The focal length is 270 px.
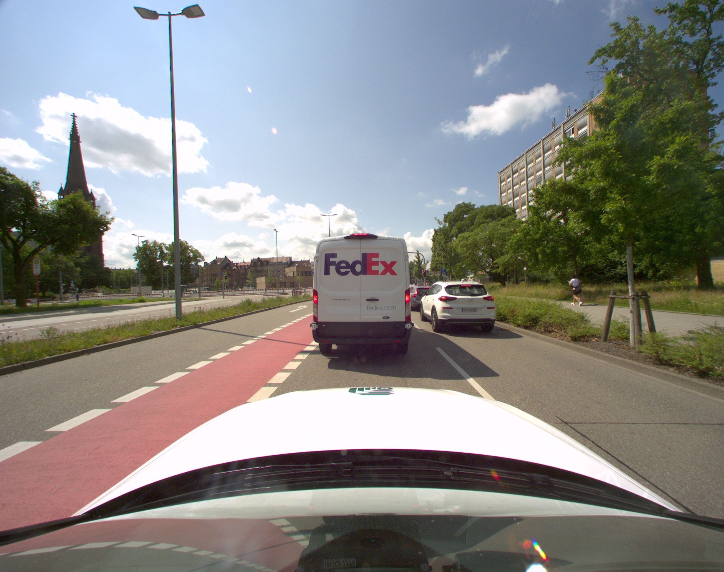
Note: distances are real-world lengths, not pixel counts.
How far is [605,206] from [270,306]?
16850 millimetres

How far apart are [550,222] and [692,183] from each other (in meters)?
12.8

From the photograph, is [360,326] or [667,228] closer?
[360,326]

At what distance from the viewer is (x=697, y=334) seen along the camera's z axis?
174 inches

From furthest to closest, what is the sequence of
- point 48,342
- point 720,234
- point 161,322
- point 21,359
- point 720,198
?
point 720,234, point 720,198, point 161,322, point 48,342, point 21,359

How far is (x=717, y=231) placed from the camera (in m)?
11.7

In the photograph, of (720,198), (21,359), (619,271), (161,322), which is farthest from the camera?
(619,271)

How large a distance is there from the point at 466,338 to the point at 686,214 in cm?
1374

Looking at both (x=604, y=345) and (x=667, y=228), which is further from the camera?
(x=667, y=228)

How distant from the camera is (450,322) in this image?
8.15 m

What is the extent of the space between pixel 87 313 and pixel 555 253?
31637 mm

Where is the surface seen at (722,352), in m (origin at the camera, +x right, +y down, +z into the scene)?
(4.97, 0.93, 3.79)

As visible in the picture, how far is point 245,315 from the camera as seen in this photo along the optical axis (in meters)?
13.7

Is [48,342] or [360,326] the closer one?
[360,326]

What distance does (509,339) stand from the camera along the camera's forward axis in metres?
7.40

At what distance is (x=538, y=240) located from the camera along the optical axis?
17397mm

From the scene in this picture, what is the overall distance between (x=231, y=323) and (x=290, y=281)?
70.0 m

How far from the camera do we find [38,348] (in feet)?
19.6

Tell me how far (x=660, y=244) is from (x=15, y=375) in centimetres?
2246

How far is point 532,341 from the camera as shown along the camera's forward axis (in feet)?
23.7

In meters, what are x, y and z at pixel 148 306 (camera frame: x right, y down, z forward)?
(-19.15, 1.91, 23.70)

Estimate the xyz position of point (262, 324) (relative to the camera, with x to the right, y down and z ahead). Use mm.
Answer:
(-4180, 1577, 10777)

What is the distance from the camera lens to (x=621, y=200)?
5890 millimetres
